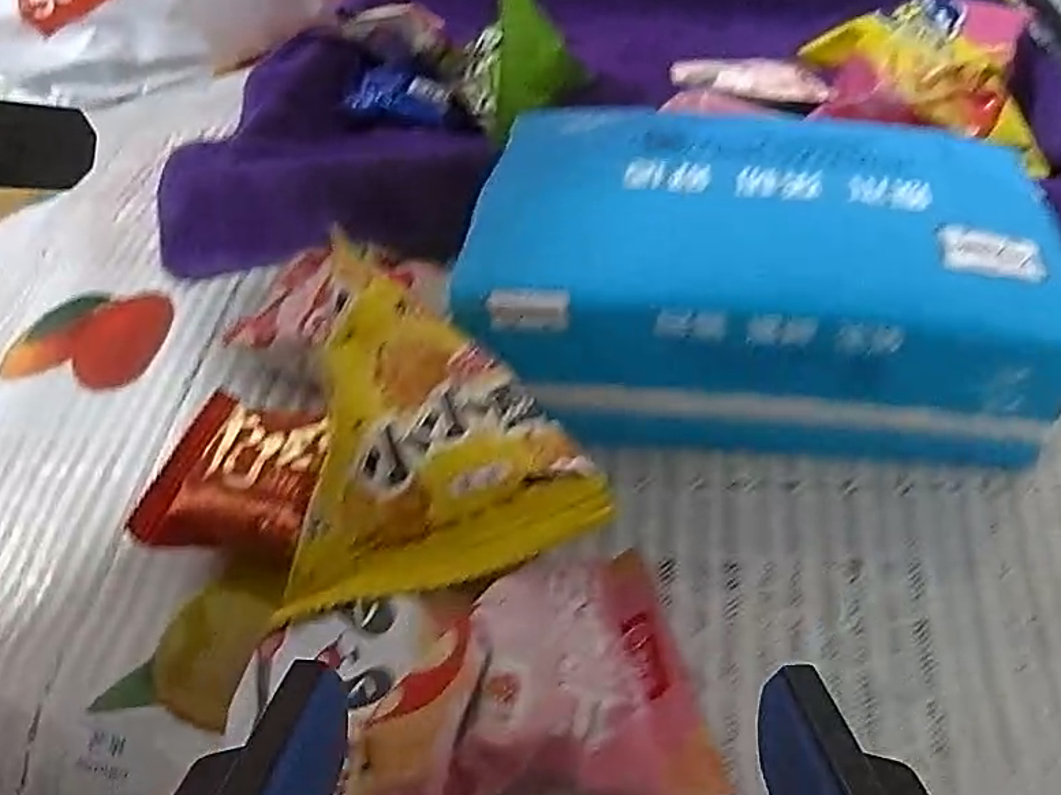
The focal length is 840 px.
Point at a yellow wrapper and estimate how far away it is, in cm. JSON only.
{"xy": [449, 480], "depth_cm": 16.1}
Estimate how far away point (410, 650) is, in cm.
14.7
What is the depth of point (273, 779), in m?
0.086
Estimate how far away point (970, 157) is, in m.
0.201
